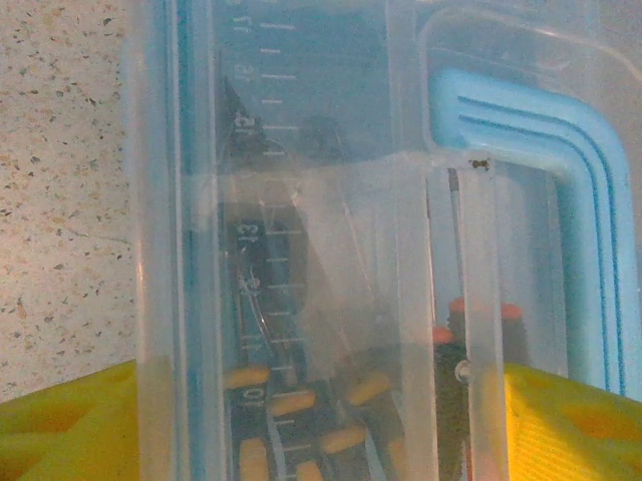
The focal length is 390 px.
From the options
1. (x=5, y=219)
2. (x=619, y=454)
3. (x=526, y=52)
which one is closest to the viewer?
(x=619, y=454)

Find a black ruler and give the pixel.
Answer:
(263, 251)

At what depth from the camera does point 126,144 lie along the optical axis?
0.598 ft

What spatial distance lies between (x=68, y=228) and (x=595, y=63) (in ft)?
1.072

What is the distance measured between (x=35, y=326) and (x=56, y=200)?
0.184 ft

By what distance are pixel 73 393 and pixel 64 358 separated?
123 mm

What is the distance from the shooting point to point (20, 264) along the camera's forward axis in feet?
0.555

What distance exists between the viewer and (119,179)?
0.181 meters

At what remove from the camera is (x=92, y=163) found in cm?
17.8

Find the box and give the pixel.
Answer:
(301, 200)

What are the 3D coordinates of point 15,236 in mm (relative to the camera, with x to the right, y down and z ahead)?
(-134, -1, 169)

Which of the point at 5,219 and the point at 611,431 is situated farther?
the point at 5,219

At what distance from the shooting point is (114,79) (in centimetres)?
18.2

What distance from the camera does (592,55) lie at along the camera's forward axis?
0.256m

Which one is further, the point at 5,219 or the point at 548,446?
the point at 5,219

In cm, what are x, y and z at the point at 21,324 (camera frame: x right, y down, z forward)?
(-13.1, 3.7, 16.8)

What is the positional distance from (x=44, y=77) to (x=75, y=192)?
54 millimetres

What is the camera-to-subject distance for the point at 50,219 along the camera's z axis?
17.3 cm

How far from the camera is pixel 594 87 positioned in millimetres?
253
